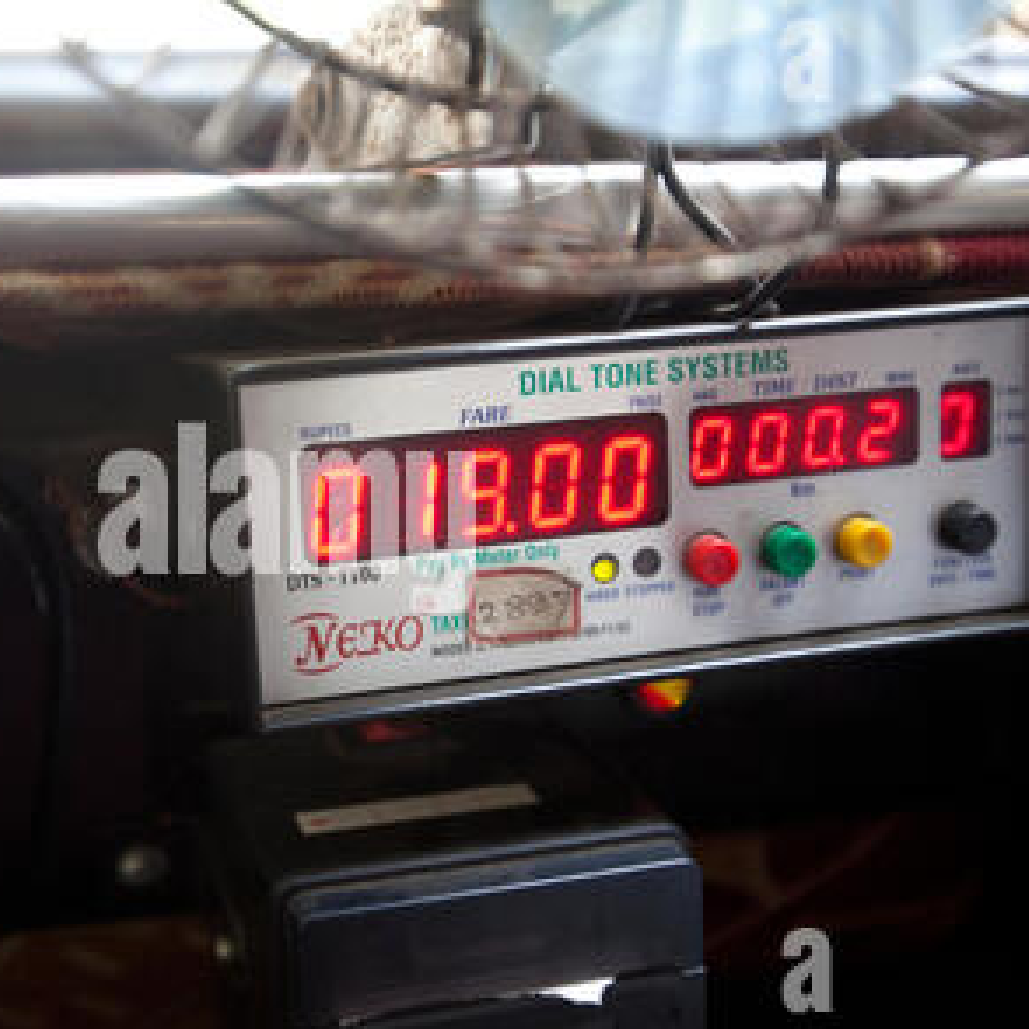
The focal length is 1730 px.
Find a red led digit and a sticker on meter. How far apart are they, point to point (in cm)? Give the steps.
Red led digit: pixel (337, 516), depth ≈ 36.7 cm
Sticker on meter: pixel (523, 607), depth ≈ 38.0 cm
Difference across the image ≈ 4.6 cm
Depth difference = 38.0 − 36.7 = 1.3 cm
Straight-line distance = √(difference across the image² + depth difference²) = √(4.6² + 1.3²) = 4.8 cm
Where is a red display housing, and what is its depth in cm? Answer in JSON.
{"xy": [484, 488], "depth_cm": 37.4}
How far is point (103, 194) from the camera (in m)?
0.344
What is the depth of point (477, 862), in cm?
36.5
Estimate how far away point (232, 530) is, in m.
0.359
